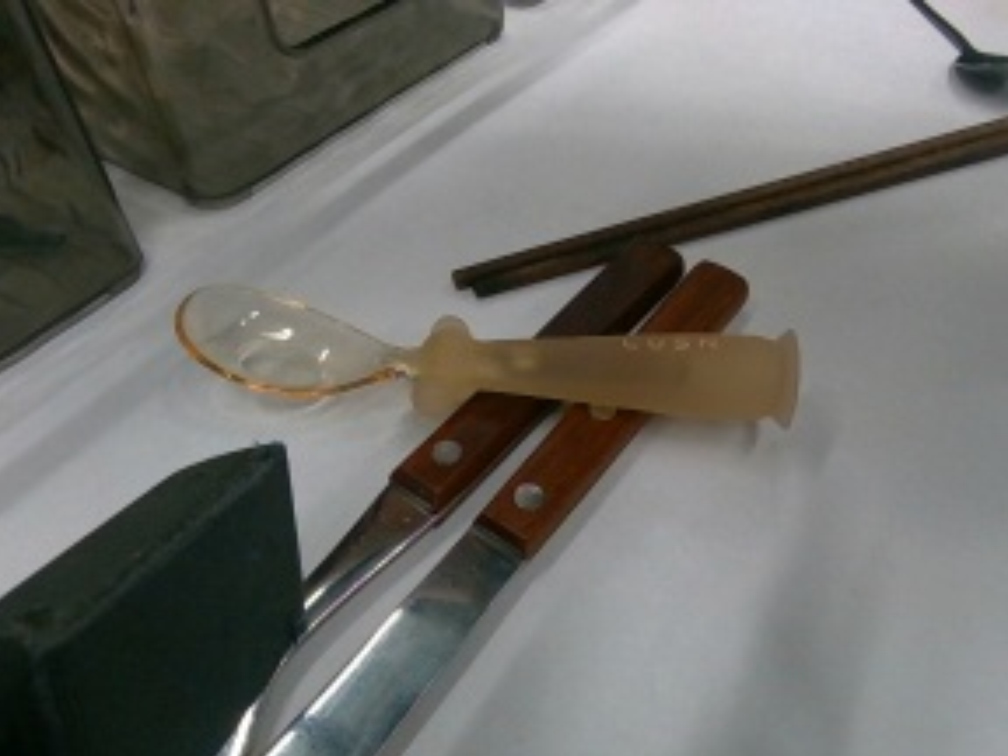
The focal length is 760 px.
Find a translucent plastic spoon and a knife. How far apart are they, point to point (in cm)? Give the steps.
Translucent plastic spoon: pixel (264, 341), depth ≈ 16.4 cm
Knife: pixel (358, 726), depth ≈ 12.6 cm
Offset across the image ≈ 7.5 cm
Depth offset = 16.4 − 12.6 = 3.8 cm
Straight-line distance = √(offset across the image² + depth offset²) = √(7.5² + 3.8²) = 8.4 cm
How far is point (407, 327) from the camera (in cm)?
19.0
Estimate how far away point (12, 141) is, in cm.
15.3
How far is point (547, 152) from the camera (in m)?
0.245
